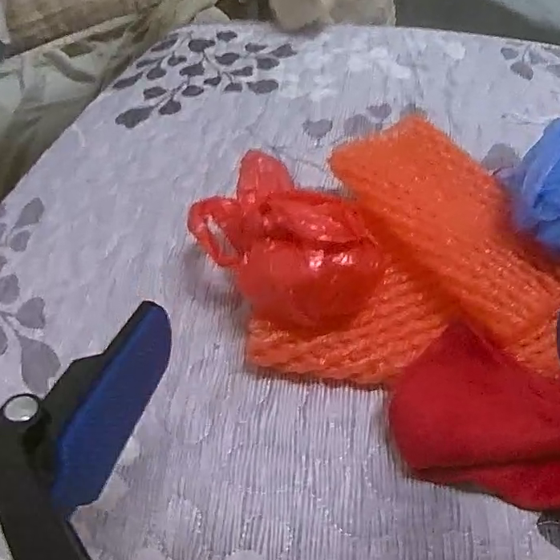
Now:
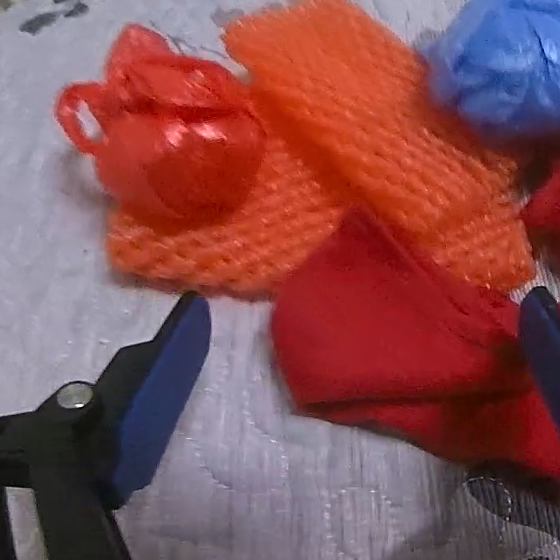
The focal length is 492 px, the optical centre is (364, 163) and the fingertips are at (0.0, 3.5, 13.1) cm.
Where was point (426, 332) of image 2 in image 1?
[509, 411]
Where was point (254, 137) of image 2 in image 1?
[376, 263]
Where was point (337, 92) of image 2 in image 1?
[437, 220]
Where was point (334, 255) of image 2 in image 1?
[439, 355]
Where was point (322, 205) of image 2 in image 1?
[426, 314]
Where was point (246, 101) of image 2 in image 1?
[366, 230]
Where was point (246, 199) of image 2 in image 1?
[364, 308]
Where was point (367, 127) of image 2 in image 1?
[464, 251]
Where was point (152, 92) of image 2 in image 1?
[293, 226]
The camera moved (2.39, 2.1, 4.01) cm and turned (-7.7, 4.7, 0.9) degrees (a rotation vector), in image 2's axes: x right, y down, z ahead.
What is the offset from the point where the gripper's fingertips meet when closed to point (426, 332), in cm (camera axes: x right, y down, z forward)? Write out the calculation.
In image 1: (509, 411)
Lens distortion: too large to triangulate
Depth by eye ≈ 12.6 cm
Right of the camera ≈ 1.7 cm
Down from the camera ≈ 4.6 cm
Offset = (right, down, depth) − fingertips = (1.7, 4.6, 12.6) − (0.0, 3.5, 13.1) = (1.7, 1.1, -0.5) cm
Between the fingers? yes
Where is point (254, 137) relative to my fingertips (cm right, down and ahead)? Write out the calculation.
In image 1: (376, 263)
Lens distortion: small
Corrected for the turn = (376, 263) rotated by (7.7, -4.7, -0.9) degrees = (337, 196)
Shift in x = 337 − 254 = 83 px
Pixels from centre = 337 − 364 = -27 px
Depth = (focal length × move right − pixels from centre × move ahead) / shift = (492 × 2.39 − (-27) × 4.01) / 83 = (1175.88 − (-108.27)) / 83 = 1284.15 / 83 = 15.5 cm
Right of the camera = (x − centre x) × depth / focal length = (254 − 364) × 15.5 / 492 = -3.5 cm
Down from the camera = (y − centre y) × depth / focal length = (137 − 163) × 15.5 / 492 = -0.8 cm
Offset = (right, down, depth) − fingertips = (-3.5, -0.8, 15.5) − (0.0, 3.5, 13.1) = (-3.5, -4.3, 2.4) cm
Between the fingers? no
